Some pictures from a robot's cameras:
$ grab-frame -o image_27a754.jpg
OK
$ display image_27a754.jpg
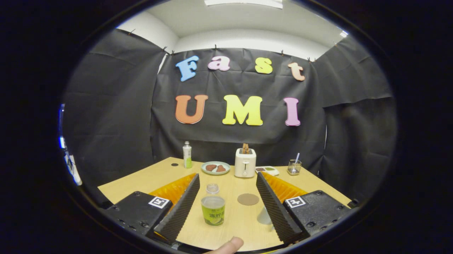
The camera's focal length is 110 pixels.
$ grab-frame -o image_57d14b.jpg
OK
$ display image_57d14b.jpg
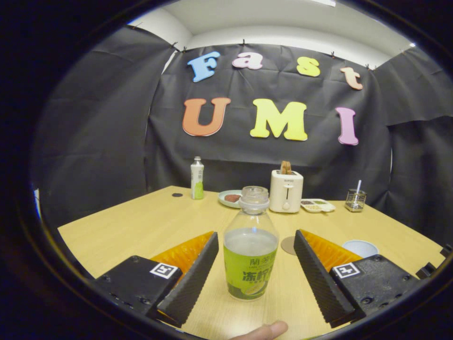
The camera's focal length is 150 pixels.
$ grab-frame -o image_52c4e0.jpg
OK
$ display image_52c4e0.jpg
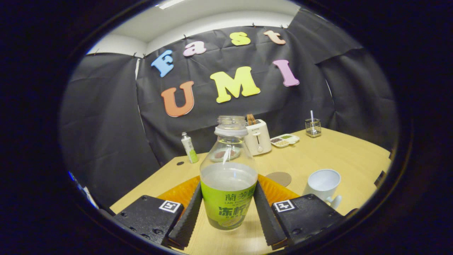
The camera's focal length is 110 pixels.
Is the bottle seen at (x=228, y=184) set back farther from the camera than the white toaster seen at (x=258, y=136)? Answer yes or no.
no
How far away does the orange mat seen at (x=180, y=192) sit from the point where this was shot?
9.0 centimeters.
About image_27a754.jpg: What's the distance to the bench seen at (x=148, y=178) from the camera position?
About 44.8 centimeters from the camera.
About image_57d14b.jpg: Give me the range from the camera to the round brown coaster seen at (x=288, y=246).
About 31.2 centimeters from the camera.
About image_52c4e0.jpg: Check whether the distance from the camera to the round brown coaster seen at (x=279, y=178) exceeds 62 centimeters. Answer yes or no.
no
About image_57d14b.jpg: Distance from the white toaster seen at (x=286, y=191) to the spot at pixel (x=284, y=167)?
It comes to 15.5 centimeters.
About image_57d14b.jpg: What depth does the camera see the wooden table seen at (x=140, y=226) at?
About 36.0 centimeters.
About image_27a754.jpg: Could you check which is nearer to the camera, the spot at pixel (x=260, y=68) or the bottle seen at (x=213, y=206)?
The bottle seen at (x=213, y=206) sits closer.
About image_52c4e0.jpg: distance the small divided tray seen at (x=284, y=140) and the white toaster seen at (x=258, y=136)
Around 21.4 centimeters.
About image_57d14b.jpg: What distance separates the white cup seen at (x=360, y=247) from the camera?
The depth is 15.0 centimeters.
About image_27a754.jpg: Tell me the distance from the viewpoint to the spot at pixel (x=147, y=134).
Estimated at 83.0 centimeters.
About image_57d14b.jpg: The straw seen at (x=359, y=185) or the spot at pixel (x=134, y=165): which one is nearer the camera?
Closer: the straw seen at (x=359, y=185)
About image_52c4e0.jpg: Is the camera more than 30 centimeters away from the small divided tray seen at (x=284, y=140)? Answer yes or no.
yes
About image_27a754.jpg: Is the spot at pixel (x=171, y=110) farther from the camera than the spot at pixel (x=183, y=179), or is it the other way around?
The spot at pixel (x=171, y=110), by depth.
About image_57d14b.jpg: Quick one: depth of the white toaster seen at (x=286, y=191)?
52.8 centimeters.
